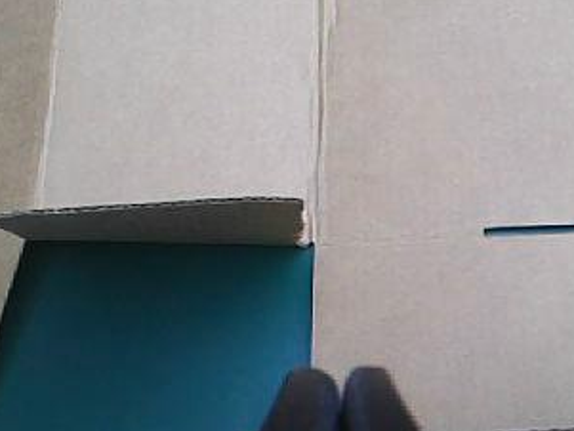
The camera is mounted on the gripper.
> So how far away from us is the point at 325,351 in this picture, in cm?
32 cm
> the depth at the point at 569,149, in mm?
328 mm
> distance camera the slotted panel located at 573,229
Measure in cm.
32 cm
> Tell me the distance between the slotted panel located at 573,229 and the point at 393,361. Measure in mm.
76 mm
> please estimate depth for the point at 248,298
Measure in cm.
33 cm
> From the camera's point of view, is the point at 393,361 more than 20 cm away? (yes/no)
yes
